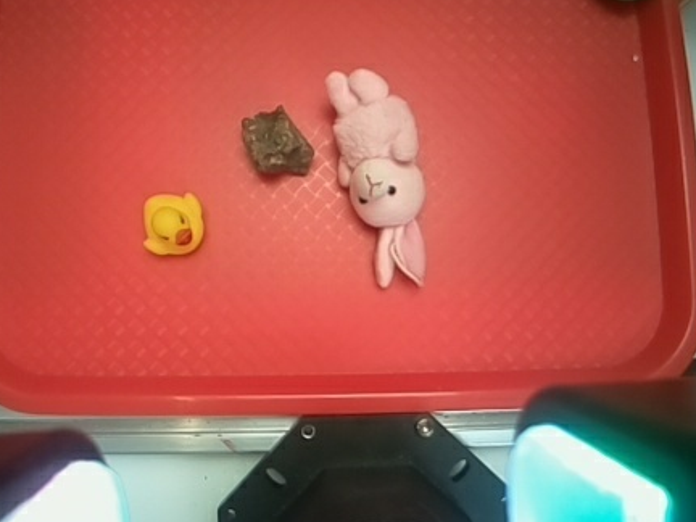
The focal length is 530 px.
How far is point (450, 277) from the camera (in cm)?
29.1
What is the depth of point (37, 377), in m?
0.275
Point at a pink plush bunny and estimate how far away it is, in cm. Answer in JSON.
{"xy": [379, 169], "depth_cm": 26.4}
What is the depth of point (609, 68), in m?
0.304
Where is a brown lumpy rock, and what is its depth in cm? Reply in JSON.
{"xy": [279, 142], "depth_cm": 26.9}
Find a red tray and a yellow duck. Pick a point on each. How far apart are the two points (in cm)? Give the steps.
Red tray: pixel (76, 12), depth ≈ 29.5 cm
Yellow duck: pixel (176, 224), depth ≈ 27.5 cm
Difference across the image ≈ 14.1 cm
Depth difference = 29.5 − 27.5 = 2.0 cm
Total distance = √(difference across the image² + depth difference²) = √(14.1² + 2.0²) = 14.2 cm
